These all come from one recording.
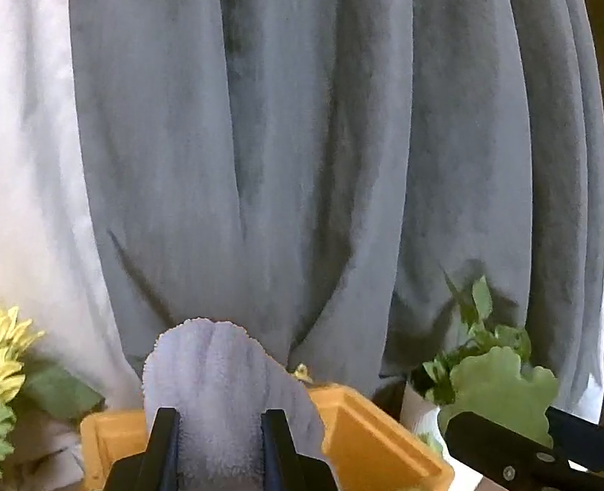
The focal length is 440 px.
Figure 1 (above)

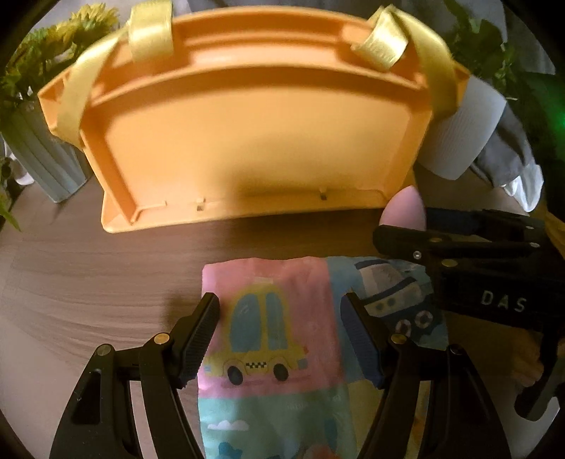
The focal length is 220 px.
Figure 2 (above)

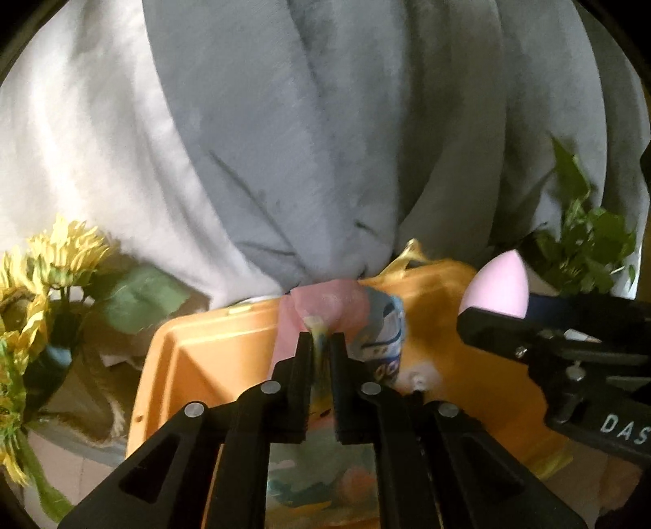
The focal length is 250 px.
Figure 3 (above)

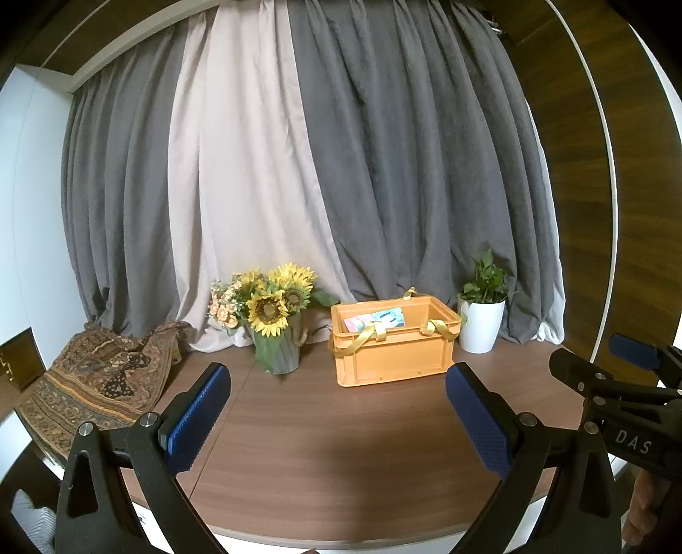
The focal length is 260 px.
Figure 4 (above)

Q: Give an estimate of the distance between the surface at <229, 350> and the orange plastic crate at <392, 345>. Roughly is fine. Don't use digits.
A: twenty-one inches
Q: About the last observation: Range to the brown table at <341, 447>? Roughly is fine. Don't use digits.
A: sixteen inches
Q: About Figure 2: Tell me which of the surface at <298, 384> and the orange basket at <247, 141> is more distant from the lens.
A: the orange basket at <247, 141>
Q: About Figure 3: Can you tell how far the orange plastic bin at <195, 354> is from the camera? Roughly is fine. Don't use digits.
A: seven inches
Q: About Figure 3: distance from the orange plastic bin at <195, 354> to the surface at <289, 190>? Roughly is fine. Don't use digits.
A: six inches
